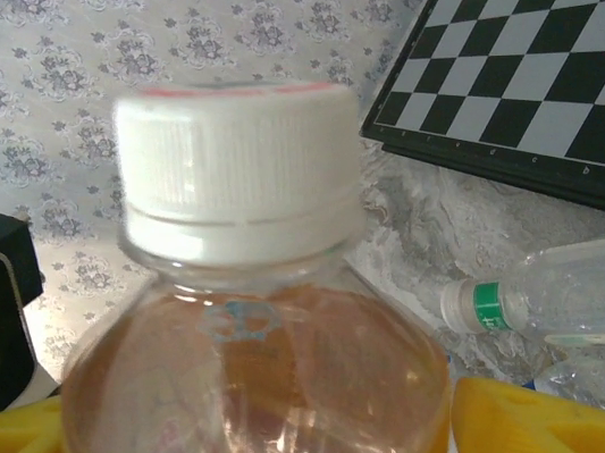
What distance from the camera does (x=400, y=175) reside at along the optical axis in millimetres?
510

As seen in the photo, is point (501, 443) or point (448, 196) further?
point (448, 196)

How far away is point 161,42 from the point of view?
543mm

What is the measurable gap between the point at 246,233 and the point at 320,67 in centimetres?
60.7

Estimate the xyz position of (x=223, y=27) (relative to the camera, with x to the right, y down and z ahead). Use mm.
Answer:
(-102, -254, 566)

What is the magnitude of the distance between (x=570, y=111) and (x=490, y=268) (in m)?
0.13

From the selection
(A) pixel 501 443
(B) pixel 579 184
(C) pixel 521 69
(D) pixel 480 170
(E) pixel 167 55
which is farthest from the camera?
(E) pixel 167 55

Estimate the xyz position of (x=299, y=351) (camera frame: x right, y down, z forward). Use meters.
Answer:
(-0.001, 0.020, 0.072)

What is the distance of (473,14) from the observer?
1.460ft

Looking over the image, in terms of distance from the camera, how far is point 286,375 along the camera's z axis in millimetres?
69

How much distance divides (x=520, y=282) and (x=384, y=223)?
224mm

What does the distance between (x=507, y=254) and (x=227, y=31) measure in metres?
0.43

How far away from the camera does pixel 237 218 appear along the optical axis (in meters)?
0.07

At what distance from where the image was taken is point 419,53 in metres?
0.49

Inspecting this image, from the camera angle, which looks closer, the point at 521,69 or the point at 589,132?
the point at 589,132

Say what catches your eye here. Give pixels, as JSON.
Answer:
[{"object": "white cap", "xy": [235, 158]}]

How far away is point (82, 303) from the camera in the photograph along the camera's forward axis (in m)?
0.60

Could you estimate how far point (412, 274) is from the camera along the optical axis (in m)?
0.44
